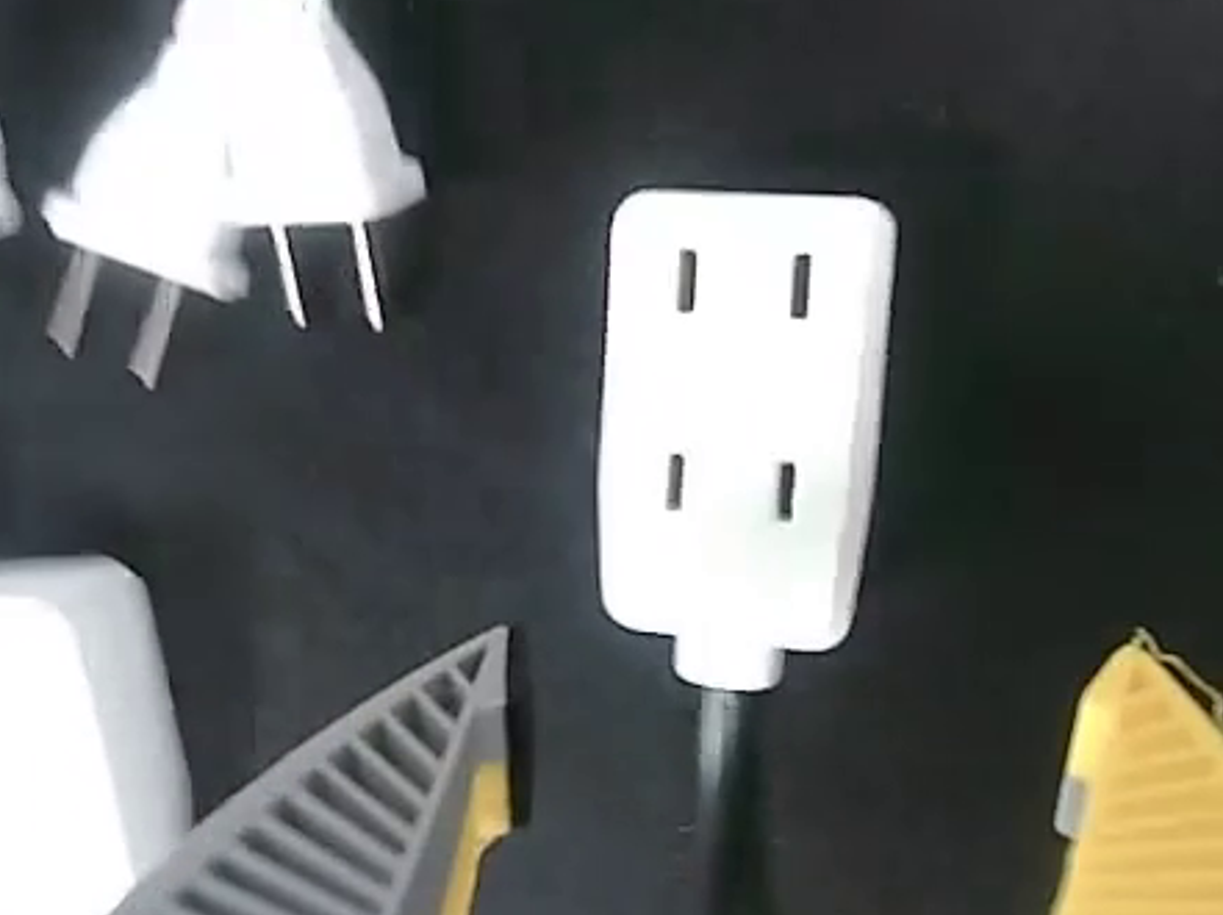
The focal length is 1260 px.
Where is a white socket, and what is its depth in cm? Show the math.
Position in the image: (750, 417)
Opposite edges: (725, 687), (756, 192)
Size in pixels = sqrt((756 - 725)^2 + (687 - 192)^2) = 496 px
Actual size ≈ 5.7 cm
Depth = focal length * actual size / size in pixels = 1260 * 5.7 / 496 = 14.5 cm
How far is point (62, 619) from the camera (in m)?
0.158
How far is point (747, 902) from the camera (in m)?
0.164
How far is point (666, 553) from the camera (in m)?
0.141
